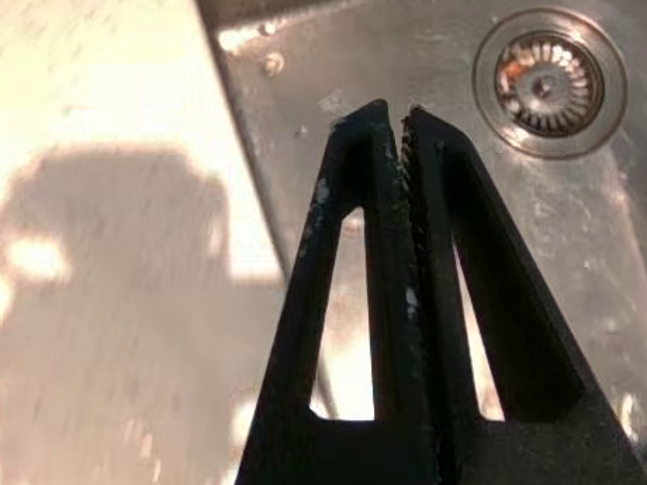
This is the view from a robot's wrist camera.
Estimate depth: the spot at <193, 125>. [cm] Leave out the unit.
42.0

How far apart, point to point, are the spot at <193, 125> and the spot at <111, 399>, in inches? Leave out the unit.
5.0

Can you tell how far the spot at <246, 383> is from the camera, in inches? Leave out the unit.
16.0

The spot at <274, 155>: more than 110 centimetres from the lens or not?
Nope.

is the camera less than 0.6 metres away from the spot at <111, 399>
Yep.

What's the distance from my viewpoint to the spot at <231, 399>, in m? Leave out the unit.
0.404

